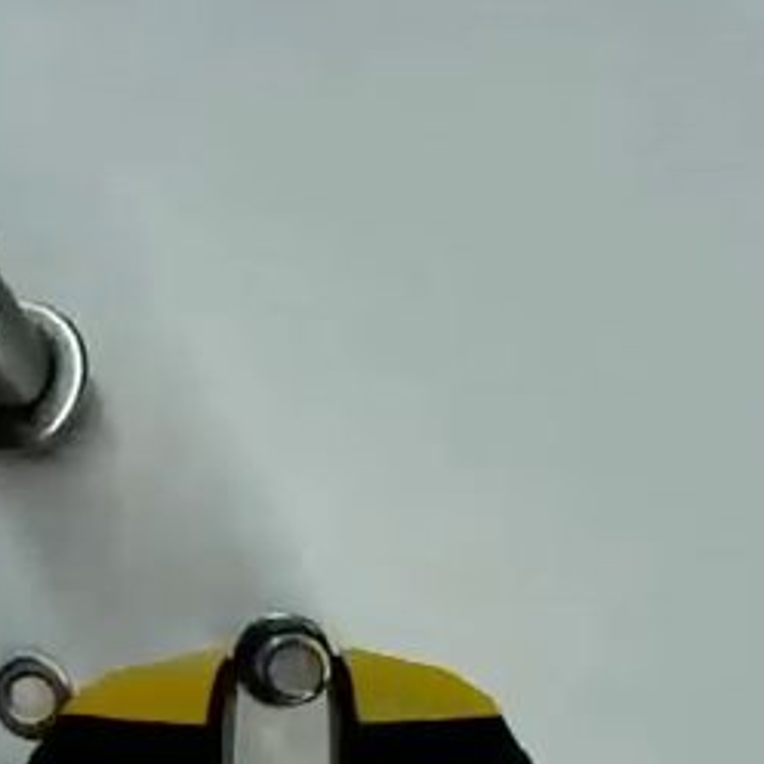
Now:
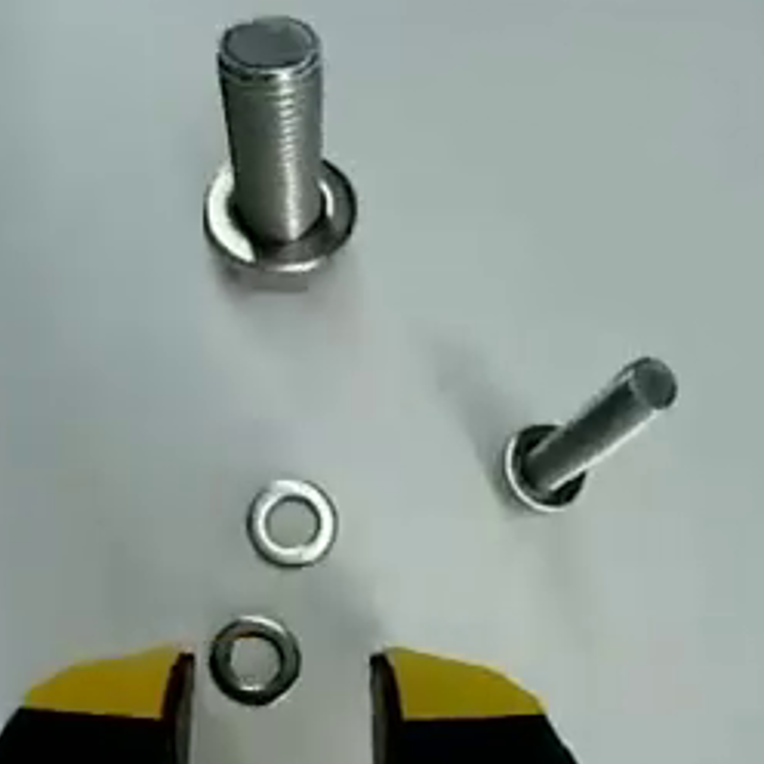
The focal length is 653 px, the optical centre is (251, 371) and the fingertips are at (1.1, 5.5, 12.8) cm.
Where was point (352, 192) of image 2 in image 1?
[83, 349]
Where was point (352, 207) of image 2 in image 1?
[90, 362]
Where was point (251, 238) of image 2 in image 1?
out of view
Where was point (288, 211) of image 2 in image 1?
[3, 381]
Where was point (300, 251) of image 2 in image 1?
[29, 416]
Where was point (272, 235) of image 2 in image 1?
out of view
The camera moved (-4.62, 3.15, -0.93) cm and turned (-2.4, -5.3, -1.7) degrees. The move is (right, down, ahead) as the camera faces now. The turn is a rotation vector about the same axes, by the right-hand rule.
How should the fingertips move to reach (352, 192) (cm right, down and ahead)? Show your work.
In image 1: (83, 349)
Lens distortion: small
Without the rotation = (83, 349) rotated by (2.4, 5.3, 1.7) degrees = (147, 318)
Parallax in x = 147 - 352 = -205 px
Pixels from centre = 147 - 251 = -104 px
Depth = (focal length · move right - pixels from centre · move ahead) / parallax = (653 · (-4.62) - (-104) · (-0.93)) / (-205) = (-3016.86 - 96.72) / (-205) = -3113.58 / (-205) = 15.2 cm
Right of the camera = (x - centre x) · depth / focal length = (352 - 251) · 15.2 / 653 = 2.4 cm
Down from the camera = (y - centre y) · depth / focal length = (192 - 371) · 15.2 / 653 = -4.2 cm
Offset = (right, down, depth) - fingertips = (2.4, -4.2, 15.2) - (1.1, 5.5, 12.8) = (1.3, -9.7, 2.4) cm
Between the fingers? no
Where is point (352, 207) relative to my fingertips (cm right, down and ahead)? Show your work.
In image 1: (90, 362)
Lens distortion: small
Without the rotation = (90, 362) rotated by (2.4, 5.3, 1.7) degrees = (153, 331)
Parallax in x = 153 - 352 = -199 px
Pixels from centre = 153 - 251 = -98 px
Depth = (focal length · move right - pixels from centre · move ahead) / parallax = (653 · (-4.62) - (-98) · (-0.93)) / (-199) = (-3016.86 - 91.14) / (-199) = -3108 / (-199) = 15.6 cm
Right of the camera = (x - centre x) · depth / focal length = (352 - 251) · 15.6 / 653 = 2.4 cm
Down from the camera = (y - centre y) · depth / focal length = (207 - 371) · 15.6 / 653 = -3.9 cm
Offset = (right, down, depth) - fingertips = (2.4, -3.9, 15.6) - (1.1, 5.5, 12.8) = (1.3, -9.4, 2.8) cm
Between the fingers? no
